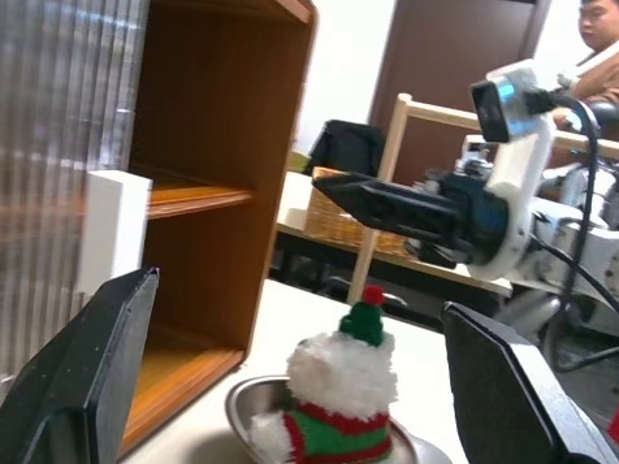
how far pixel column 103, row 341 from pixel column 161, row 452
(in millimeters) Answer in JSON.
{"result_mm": 314}
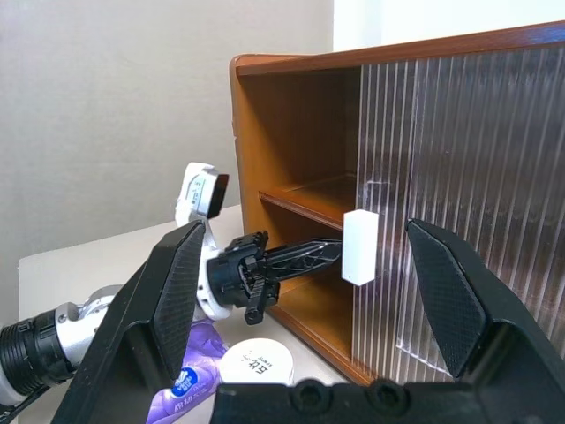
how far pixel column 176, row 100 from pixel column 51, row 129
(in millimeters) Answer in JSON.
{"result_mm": 299}
